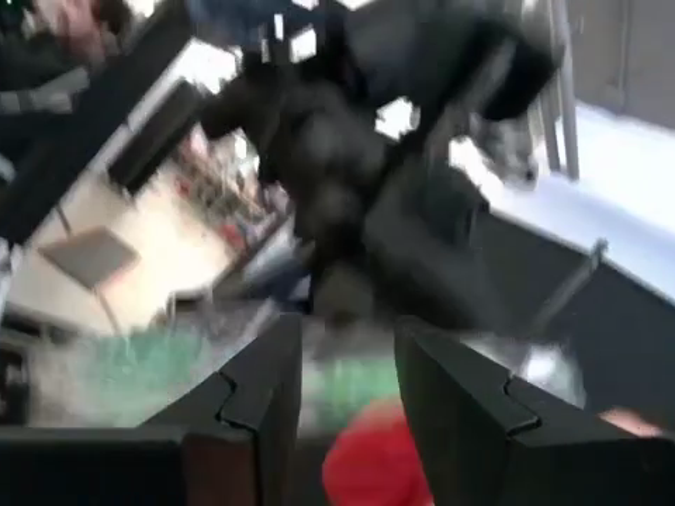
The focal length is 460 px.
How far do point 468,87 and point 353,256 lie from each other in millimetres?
84

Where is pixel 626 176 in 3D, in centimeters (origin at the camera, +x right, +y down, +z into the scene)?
(171.7, -45.6, 282.3)

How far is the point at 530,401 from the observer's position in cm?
6.5

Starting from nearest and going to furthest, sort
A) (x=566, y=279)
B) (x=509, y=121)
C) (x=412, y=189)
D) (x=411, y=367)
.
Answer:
(x=411, y=367), (x=412, y=189), (x=509, y=121), (x=566, y=279)

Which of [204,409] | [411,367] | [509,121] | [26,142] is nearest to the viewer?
[204,409]

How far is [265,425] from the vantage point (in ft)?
0.209

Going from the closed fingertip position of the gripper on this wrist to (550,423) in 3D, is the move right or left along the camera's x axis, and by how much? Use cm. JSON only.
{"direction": "right", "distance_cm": 2.5}

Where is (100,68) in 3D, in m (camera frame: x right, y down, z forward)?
(-0.178, -0.139, 0.328)

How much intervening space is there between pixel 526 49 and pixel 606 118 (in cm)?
338.7

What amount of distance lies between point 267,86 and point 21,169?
22.9 cm

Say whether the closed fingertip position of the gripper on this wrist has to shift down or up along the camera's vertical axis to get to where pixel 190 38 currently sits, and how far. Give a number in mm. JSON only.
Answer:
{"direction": "up", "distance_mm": 183}

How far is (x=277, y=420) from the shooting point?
7.5 centimetres

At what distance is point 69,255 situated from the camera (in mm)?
2469

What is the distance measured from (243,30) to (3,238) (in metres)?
0.271

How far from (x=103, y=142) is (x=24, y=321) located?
0.776 feet

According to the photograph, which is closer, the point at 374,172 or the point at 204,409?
the point at 204,409

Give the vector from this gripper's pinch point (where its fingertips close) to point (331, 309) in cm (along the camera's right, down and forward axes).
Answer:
(-0.5, 0.4, 8.6)

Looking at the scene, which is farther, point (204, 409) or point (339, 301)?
point (339, 301)

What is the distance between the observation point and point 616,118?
2997mm

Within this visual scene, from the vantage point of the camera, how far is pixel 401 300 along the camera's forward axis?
0.181m

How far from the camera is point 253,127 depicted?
0.249m

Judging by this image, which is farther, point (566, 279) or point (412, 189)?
point (566, 279)

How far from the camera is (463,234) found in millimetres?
195

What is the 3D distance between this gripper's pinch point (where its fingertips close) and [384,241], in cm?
7.5

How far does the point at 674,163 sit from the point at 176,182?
3.424 meters

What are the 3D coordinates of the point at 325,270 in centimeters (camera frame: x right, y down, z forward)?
(-0.6, 0.8, 20.9)

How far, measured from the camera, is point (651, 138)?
2.880 m
